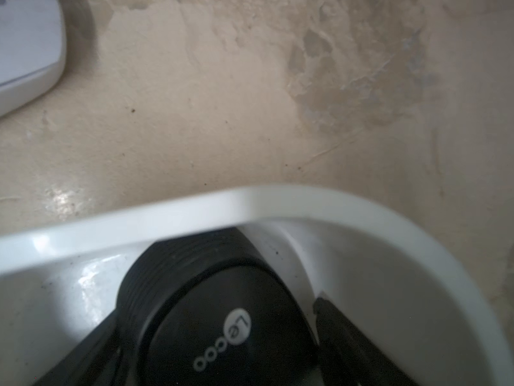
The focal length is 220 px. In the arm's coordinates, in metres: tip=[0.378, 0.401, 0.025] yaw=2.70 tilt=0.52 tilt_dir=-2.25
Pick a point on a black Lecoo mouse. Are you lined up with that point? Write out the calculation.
Black Lecoo mouse: pixel (215, 317)
Going straight down, the gripper lands at: (227, 315)
Error right in the image ~ -0.007 m
Error up in the image ~ 0.014 m
Image right, in the arm's axes = (cos(yaw), sin(yaw)) = (cos(2.70), sin(2.70)) = (-0.904, 0.427)
Image up, in the arm's axes = (-sin(yaw), cos(yaw)) = (-0.427, -0.904)
Move = error right * image right + error up * image up = -0.007 * (-0.904, 0.427) + 0.014 * (-0.427, -0.904) = (0.000, -0.016) m
New position = tip + move = (0.378, 0.401) + (0.000, -0.016) = (0.378, 0.385) m
Length of the move = sqrt(0.000**2 + (-0.016)**2) = 0.016 m
Lined up (within 0.02 m)? 0.016 < 0.02, so yes
